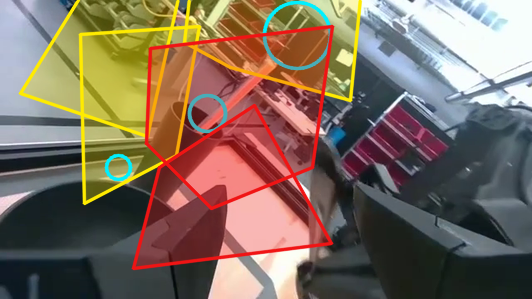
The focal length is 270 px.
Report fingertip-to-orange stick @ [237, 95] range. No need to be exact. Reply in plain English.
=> Around 7 inches, I'd say.
